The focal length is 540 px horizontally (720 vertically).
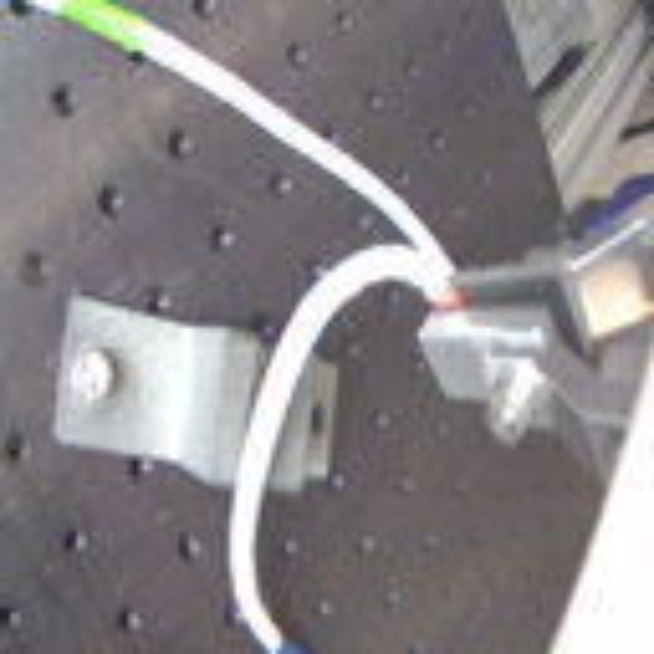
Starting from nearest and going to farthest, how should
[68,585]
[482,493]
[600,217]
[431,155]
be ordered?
[68,585]
[431,155]
[482,493]
[600,217]

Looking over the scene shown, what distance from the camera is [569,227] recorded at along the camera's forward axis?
275mm

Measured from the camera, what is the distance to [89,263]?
12.8cm

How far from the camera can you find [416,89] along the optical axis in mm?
200

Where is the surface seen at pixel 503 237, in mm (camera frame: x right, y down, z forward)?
(78, -32, 236)

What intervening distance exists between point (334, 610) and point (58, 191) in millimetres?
133

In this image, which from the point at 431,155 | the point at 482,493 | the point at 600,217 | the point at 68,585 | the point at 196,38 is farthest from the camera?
the point at 600,217

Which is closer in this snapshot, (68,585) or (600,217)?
(68,585)

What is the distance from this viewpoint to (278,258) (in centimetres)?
16.3

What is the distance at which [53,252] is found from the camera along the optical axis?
0.122m

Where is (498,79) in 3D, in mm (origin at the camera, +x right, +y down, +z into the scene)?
(79, -89, 235)

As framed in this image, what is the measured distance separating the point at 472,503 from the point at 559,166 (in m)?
0.170

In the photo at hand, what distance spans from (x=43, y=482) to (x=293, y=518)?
3.07 inches

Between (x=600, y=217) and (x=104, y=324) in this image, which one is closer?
(x=104, y=324)

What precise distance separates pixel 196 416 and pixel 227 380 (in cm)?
1.5

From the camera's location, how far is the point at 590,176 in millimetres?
325

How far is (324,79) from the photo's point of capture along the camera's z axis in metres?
0.173

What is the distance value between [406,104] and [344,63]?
0.030 metres

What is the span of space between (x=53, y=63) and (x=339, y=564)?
0.481 ft

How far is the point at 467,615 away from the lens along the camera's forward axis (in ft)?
0.733

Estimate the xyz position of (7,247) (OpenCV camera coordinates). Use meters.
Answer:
(-0.079, -0.015, 0.115)

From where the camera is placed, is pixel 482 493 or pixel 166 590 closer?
pixel 166 590

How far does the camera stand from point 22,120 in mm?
116
